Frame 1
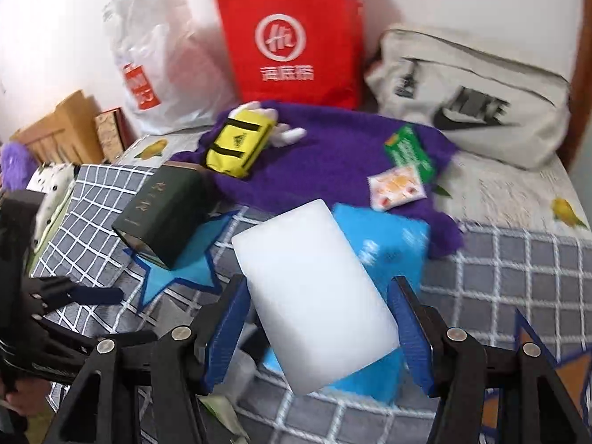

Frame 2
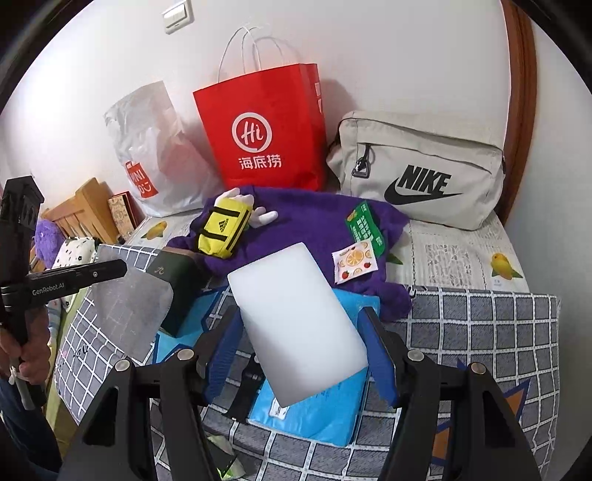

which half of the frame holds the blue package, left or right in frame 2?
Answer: Left.
